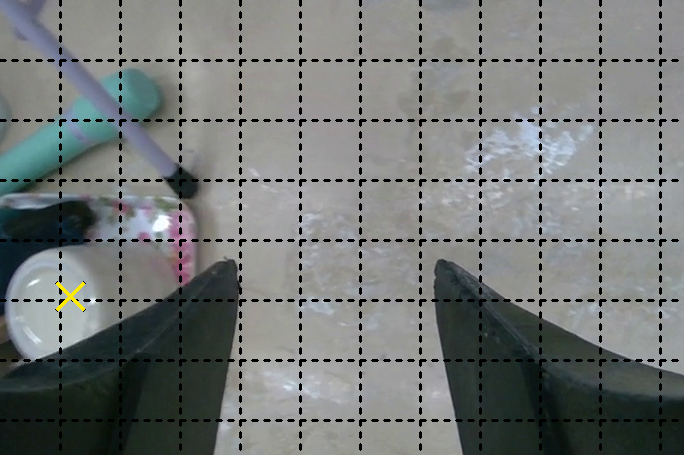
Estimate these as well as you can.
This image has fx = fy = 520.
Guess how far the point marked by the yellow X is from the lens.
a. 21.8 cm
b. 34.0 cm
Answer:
b
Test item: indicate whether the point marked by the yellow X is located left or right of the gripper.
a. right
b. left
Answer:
b
